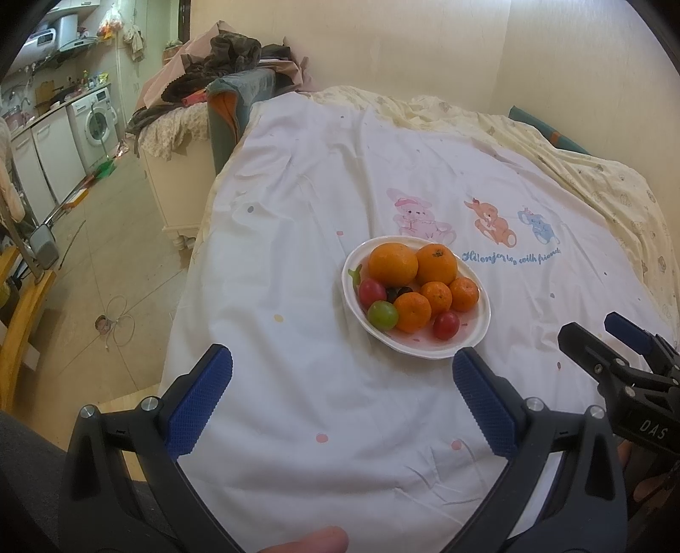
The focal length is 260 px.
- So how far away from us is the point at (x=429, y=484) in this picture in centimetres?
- About 16.5cm
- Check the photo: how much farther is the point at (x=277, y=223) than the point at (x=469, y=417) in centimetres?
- About 13.0cm
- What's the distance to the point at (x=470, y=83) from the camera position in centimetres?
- About 128.8cm
